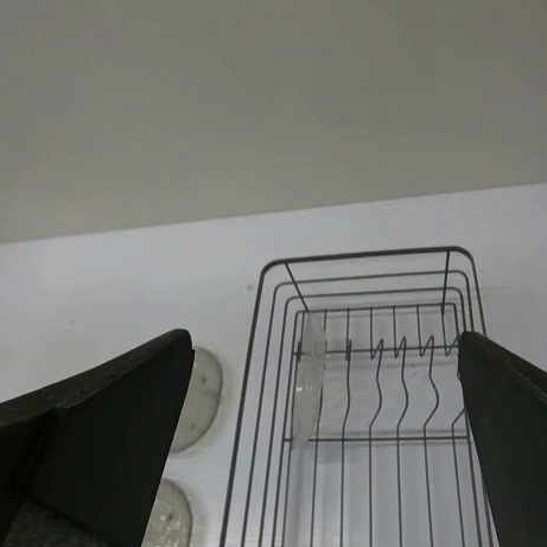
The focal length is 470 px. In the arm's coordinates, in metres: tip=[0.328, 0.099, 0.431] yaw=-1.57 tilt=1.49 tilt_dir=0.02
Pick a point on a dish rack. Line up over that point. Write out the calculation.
Dish rack: at (376, 489)
Going straight down, the gripper lands at: (416, 526)
Gap right in the picture ≈ -0.040 m
Gap up in the picture ≈ 0.038 m
Picture right, in the arm's axes = (cos(yaw), sin(yaw)) = (cos(-1.57), sin(-1.57)) = (0.001, -1.000)
Picture up, in the arm's axes = (-sin(yaw), cos(yaw)) = (1.000, 0.001)
Move = gap right × picture right + gap up × picture up = -0.040 × (0.001, -1.000) + 0.038 × (1.000, 0.001) = (0.038, 0.040) m
Goal = tip + move = (0.328, 0.099) + (0.038, 0.040) = (0.366, 0.139) m
Length of the move = √(0.038² + 0.040²) = 0.055 m
Lined up already (within 0.02 m)? 0.055 ≥ 0.02, so no
